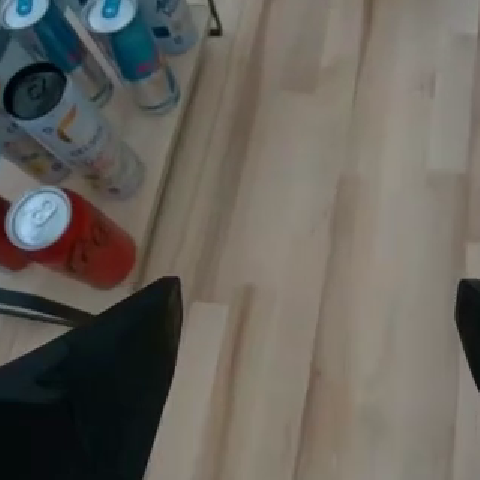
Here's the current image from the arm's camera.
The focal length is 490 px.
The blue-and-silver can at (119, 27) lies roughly 39.6 cm from the fingertips.
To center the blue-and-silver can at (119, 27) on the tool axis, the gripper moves 15.7 cm to the left and 6.9 cm up.
